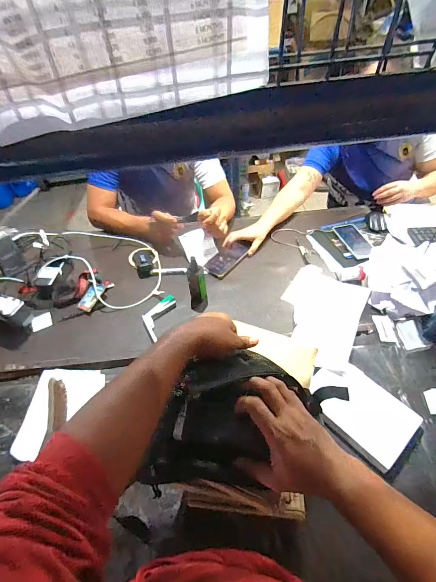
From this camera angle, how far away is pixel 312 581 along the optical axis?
1.765ft

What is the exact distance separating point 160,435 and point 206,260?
2.111 ft

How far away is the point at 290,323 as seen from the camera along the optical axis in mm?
840

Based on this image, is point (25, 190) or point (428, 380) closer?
point (428, 380)

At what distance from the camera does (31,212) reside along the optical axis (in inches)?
84.10

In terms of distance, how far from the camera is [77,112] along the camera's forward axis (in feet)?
1.070

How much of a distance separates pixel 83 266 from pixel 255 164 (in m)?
1.601

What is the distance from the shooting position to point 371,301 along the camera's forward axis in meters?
0.849

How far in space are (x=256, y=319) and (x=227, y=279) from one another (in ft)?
0.549

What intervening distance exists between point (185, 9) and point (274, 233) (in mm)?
829

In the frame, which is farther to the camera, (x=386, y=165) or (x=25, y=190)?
(x=25, y=190)

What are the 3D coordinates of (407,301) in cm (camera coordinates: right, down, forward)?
(46.8, 2.5, 79.0)

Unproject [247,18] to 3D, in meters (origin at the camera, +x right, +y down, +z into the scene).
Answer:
(0.026, -0.242, 0.284)

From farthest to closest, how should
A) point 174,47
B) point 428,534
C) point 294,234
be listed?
point 294,234 → point 428,534 → point 174,47

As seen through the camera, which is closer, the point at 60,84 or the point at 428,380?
the point at 60,84

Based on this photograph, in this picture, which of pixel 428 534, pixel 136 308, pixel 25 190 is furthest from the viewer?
pixel 25 190

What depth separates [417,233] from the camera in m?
1.003

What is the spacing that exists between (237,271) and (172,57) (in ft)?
2.312

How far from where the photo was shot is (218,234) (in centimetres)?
91.4

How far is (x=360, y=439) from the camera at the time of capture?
25.08 inches

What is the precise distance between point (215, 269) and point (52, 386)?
531 millimetres

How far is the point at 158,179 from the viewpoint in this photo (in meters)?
1.143

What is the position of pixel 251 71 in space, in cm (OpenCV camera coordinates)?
(3.3, -22.0, 32.0)
